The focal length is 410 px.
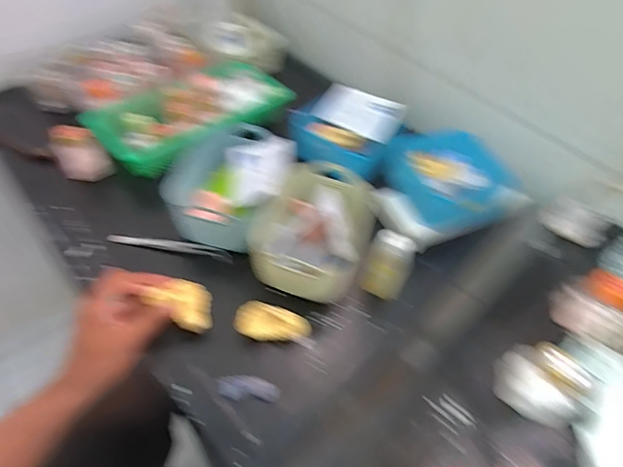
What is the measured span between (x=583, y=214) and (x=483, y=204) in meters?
0.13

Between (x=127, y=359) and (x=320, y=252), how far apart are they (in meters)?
0.25

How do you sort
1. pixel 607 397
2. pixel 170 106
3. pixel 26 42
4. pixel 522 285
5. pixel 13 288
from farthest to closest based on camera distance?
pixel 13 288 > pixel 26 42 > pixel 170 106 > pixel 522 285 > pixel 607 397

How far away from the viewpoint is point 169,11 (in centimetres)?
87.1

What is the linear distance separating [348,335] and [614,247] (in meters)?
0.37

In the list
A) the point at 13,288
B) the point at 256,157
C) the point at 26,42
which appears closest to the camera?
the point at 256,157

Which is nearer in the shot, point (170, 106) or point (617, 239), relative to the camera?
point (617, 239)

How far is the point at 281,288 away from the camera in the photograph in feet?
1.69

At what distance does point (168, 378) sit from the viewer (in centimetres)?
44.6

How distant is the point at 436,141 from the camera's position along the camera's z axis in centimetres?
63.7

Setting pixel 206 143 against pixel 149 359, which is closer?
pixel 149 359

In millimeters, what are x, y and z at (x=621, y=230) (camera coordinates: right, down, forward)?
(402, -4, 524)

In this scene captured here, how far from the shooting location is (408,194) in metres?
0.64

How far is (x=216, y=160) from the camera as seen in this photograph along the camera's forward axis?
1.952ft

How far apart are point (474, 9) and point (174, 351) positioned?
4.175 ft

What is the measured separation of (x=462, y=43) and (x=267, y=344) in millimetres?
1214

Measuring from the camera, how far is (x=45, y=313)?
3.368ft

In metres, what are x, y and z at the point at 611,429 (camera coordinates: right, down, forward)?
(0.267, 0.174, 0.360)

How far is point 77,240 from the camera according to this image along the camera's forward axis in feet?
1.74

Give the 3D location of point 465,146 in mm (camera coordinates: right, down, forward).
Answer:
(245, -138, 646)

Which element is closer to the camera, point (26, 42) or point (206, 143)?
point (206, 143)

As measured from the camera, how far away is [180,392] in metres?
0.43

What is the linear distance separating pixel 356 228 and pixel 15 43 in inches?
29.09
